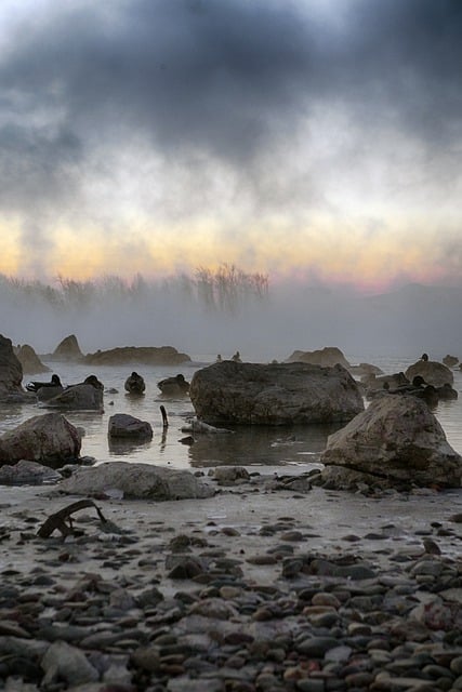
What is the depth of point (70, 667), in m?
3.66
